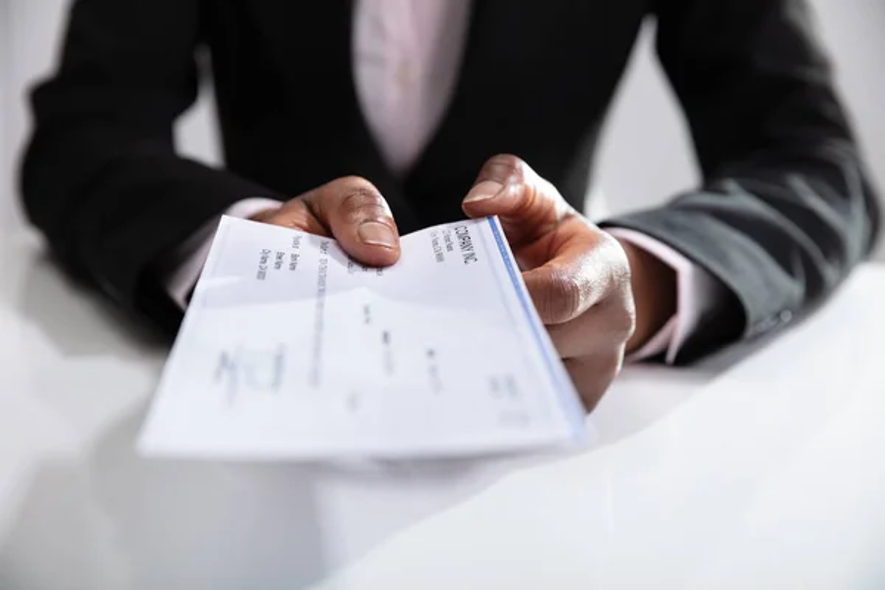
what is distance of the paper document to the camera
(in millimeters) No need to be exact.
233 mm.
